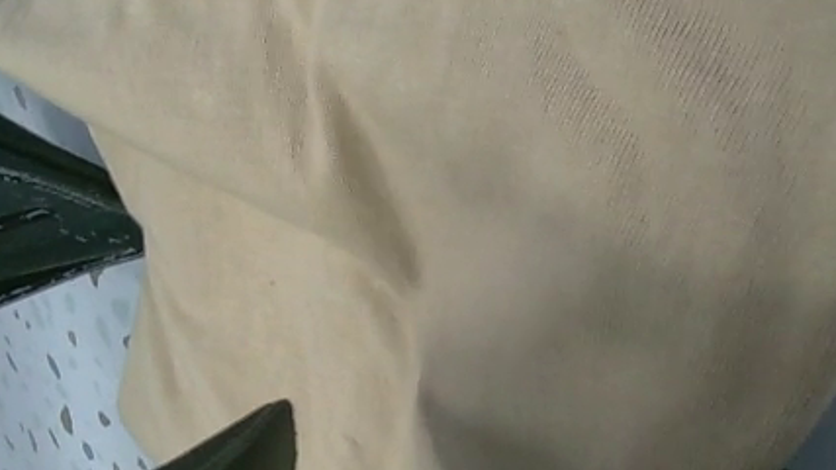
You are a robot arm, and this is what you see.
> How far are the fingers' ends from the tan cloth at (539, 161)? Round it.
0.06m
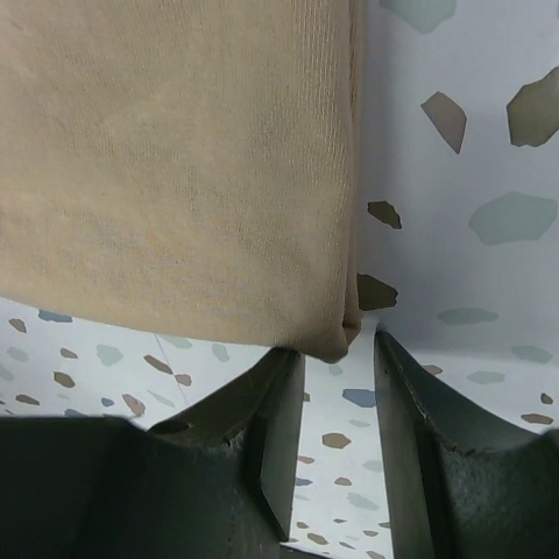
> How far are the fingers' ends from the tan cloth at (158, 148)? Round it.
0.08m
